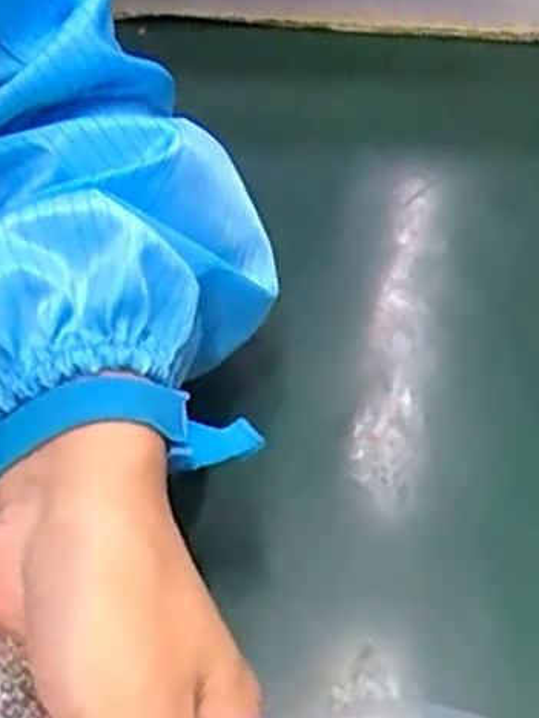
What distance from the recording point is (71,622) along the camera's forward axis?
0.794 ft

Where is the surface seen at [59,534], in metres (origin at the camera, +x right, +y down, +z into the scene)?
(-0.054, 0.046, 0.257)

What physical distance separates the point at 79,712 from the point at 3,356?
0.371 ft

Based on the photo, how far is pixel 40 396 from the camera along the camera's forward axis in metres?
0.29

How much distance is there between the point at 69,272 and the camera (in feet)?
1.01

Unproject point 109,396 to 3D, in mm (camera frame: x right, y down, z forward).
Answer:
(-47, 11, 290)

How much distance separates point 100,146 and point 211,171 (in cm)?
3.9

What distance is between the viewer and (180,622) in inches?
9.51

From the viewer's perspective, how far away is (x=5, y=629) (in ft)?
0.88

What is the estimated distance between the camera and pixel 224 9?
58.4 centimetres

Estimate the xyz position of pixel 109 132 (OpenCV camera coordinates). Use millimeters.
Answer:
(-53, -77, 325)

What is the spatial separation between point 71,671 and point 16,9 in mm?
214

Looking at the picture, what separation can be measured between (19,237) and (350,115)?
328 mm

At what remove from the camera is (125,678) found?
0.23m

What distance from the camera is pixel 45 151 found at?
0.33 m

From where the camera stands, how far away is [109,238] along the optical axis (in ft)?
1.01
